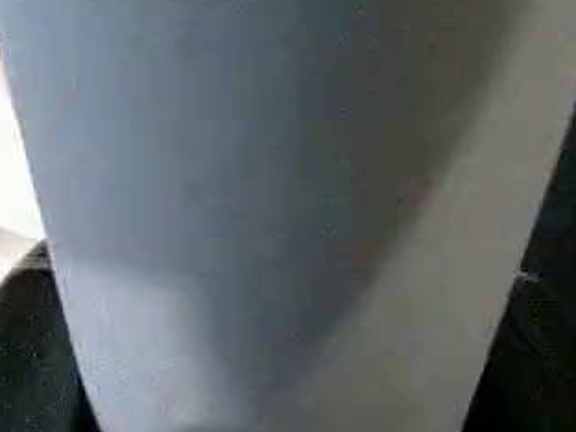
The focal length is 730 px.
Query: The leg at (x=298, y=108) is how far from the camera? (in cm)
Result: 4.8
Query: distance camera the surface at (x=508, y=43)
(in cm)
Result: 4.9
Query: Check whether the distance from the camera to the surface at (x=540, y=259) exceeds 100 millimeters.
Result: Yes.
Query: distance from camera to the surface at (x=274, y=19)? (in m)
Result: 0.044
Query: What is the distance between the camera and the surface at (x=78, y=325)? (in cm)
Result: 6.5
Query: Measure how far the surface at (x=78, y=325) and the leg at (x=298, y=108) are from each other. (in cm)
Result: 3.1
